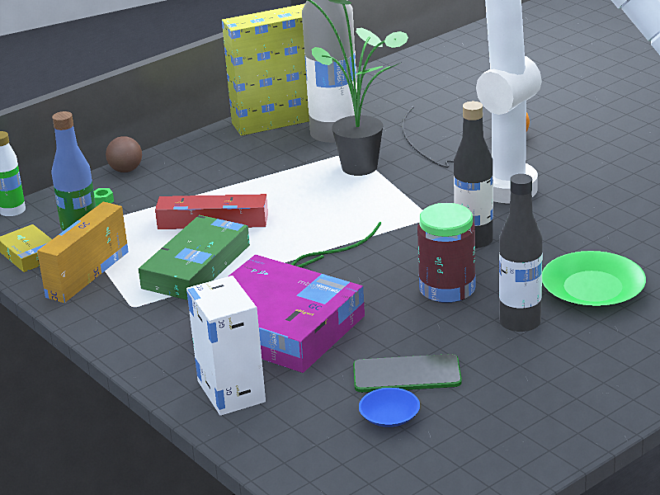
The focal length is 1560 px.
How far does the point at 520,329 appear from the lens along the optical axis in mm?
2220

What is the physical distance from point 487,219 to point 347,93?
44.5 centimetres

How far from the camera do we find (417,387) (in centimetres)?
211.3

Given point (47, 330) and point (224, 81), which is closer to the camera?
point (47, 330)

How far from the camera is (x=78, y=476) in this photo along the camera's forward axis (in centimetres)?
309.0

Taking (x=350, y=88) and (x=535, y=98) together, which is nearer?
(x=350, y=88)

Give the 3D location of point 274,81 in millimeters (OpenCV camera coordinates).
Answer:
(-99, -296, 2779)

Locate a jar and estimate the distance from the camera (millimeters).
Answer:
(446, 252), 2245 millimeters

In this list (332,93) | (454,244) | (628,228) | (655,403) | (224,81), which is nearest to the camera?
(655,403)

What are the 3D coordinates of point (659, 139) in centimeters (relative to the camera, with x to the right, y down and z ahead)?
(57.1, -18.7, 270.4)

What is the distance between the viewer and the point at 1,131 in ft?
8.393

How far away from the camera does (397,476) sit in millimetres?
1960

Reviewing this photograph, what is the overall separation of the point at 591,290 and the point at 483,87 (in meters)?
0.387

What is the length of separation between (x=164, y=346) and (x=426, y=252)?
15.81 inches

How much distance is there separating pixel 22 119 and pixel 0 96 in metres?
2.631

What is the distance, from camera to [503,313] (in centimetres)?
222.2

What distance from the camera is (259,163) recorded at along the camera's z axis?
2.711 m

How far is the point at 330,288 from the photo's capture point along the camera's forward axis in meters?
2.249
